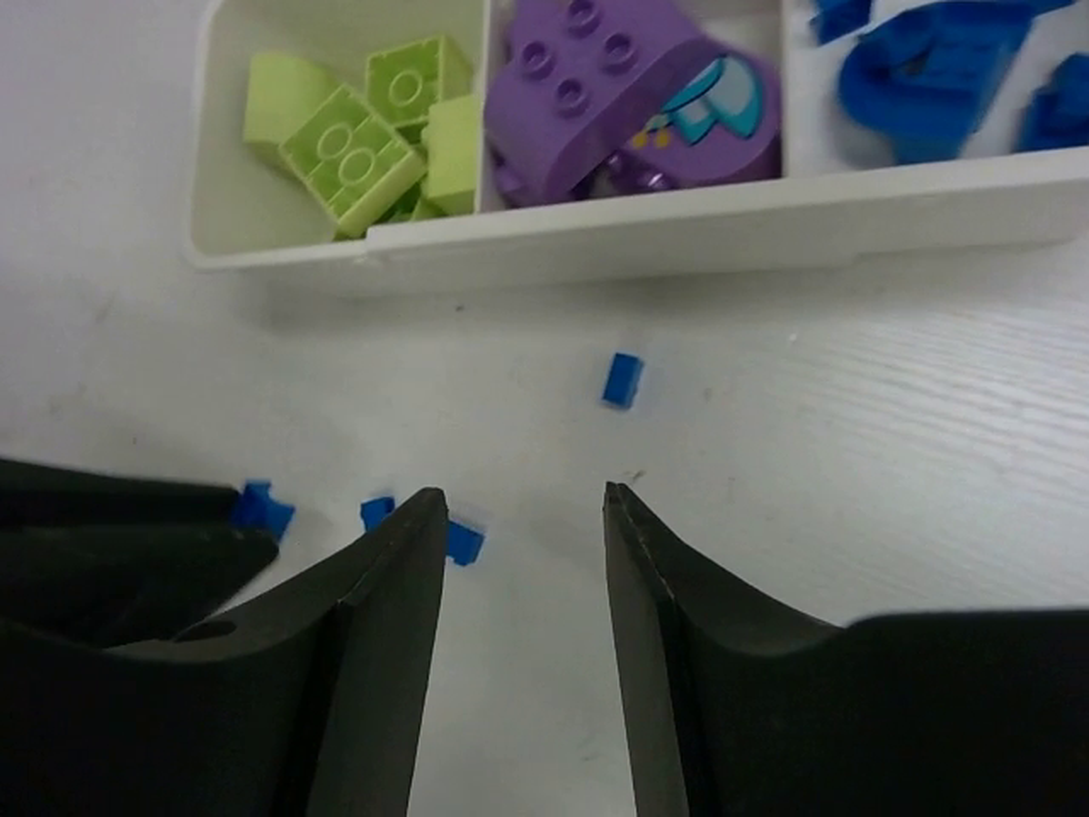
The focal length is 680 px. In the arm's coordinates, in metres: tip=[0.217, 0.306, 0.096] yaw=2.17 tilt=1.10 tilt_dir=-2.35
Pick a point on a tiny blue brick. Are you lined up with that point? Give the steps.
Tiny blue brick: at (625, 370)
Spot straight below the gripper: (610, 513)
Offset right in the image ≈ 0.009 m
Offset up in the image ≈ 0.043 m
Image right, in the arm's axes = (cos(yaw), sin(yaw)) = (cos(2.17), sin(2.17)) = (-0.564, 0.826)
Image up, in the arm's axes = (-sin(yaw), cos(yaw)) = (-0.826, -0.564)
Move = offset right × image right + offset up × image up = 0.009 × (-0.564, 0.826) + 0.043 × (-0.826, -0.564) = (-0.041, -0.017) m
Goal = tip + move = (0.217, 0.306) + (-0.041, -0.017) = (0.176, 0.289) m
Length of the move = √((-0.041)² + (-0.017)²) = 0.044 m
Lined up (within 0.02 m)? 0.044 ≥ 0.02, so no
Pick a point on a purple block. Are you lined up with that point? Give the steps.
Purple block: at (596, 67)
Spot straight below the gripper: (610, 513)
Offset right in the image ≈ 0.017 m (measured in the arm's xy plane; from this camera angle, the point appears left of the landing spot)
Offset up in the image ≈ 0.110 m
Image right, in the arm's axes = (cos(yaw), sin(yaw)) = (cos(2.17), sin(2.17)) = (-0.564, 0.826)
Image up, in the arm's axes = (-sin(yaw), cos(yaw)) = (-0.826, -0.564)
Move = offset right × image right + offset up × image up = 0.017 × (-0.564, 0.826) + 0.110 × (-0.826, -0.564) = (-0.100, -0.048) m
Goal = tip + move = (0.217, 0.306) + (-0.100, -0.048) = (0.117, 0.258) m
Length of the move = √((-0.100)² + (-0.048)²) = 0.111 m
Lined up (within 0.02 m)? 0.111 ≥ 0.02, so no
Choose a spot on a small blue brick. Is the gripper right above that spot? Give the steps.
Small blue brick: at (463, 540)
Spot straight below the gripper: (610, 513)
Offset right in the image ≈ -0.049 m
Offset up in the image ≈ -0.008 m
Image right, in the arm's axes = (cos(yaw), sin(yaw)) = (cos(2.17), sin(2.17)) = (-0.564, 0.826)
Image up, in the arm's axes = (-sin(yaw), cos(yaw)) = (-0.826, -0.564)
Move = offset right × image right + offset up × image up = -0.049 × (-0.564, 0.826) + (-0.008) × (-0.826, -0.564) = (0.034, -0.036) m
Goal = tip + move = (0.217, 0.306) + (0.034, -0.036) = (0.251, 0.270) m
Length of the move = √(0.034² + (-0.036)²) = 0.050 m
Lined up (within 0.02 m)? 0.050 ≥ 0.02, so no
